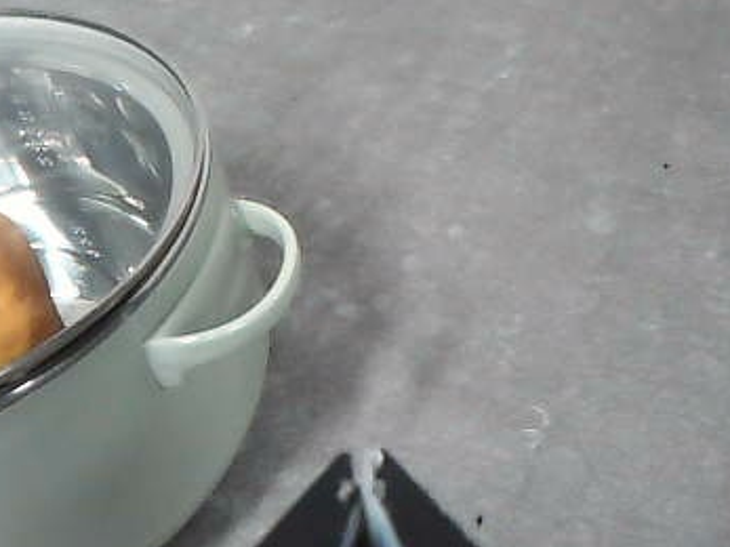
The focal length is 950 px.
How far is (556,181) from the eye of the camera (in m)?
0.513

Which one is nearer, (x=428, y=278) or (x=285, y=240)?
(x=285, y=240)

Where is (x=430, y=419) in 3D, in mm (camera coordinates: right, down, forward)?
(29, 65, 416)

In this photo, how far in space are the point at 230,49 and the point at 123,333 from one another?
1.226 feet

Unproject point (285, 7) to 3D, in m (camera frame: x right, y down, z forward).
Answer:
(-0.055, -0.183, 0.658)

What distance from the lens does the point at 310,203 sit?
52.0 cm

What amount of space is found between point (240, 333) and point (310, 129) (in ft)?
0.924

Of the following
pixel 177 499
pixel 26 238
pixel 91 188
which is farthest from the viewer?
pixel 91 188

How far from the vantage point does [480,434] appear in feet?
1.342

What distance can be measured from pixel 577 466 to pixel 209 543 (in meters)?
0.155

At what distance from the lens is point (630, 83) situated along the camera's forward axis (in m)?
0.565

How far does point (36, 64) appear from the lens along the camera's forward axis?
0.399 meters

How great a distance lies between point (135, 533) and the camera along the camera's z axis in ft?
1.115

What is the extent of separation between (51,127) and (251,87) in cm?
20.4

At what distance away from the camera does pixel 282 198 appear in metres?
0.524

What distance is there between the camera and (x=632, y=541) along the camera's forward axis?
0.369m

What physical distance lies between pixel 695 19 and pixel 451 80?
16.2 centimetres

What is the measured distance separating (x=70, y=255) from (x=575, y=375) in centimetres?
23.5

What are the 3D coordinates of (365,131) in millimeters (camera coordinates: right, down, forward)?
(0, -83, 558)

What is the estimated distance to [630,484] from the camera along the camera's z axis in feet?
1.267

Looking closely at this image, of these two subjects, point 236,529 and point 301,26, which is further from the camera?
point 301,26

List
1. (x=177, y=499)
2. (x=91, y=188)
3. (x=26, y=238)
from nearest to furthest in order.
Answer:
(x=177, y=499) < (x=26, y=238) < (x=91, y=188)

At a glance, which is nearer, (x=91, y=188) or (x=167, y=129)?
(x=167, y=129)
